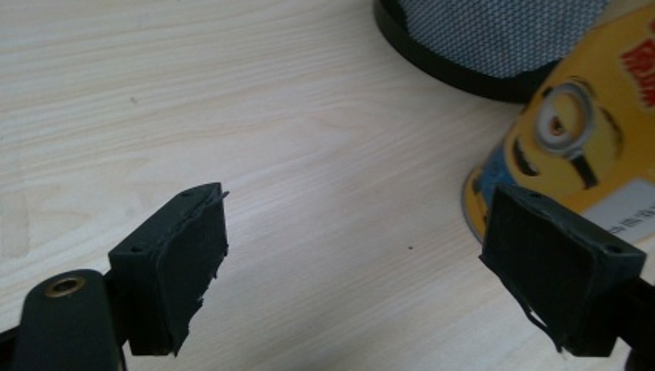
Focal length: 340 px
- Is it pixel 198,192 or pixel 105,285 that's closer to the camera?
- Of pixel 198,192 and pixel 105,285, the one in front from the camera's view is pixel 105,285.
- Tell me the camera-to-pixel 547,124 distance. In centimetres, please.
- Pixel 547,124 appears at a camera distance of 12.2 cm.
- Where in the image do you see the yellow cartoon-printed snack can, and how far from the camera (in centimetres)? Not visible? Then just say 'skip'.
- 567,146, 11.5 cm
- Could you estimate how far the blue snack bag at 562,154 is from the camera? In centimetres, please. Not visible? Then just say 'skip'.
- skip
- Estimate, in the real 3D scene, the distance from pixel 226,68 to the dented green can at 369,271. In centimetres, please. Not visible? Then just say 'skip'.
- skip
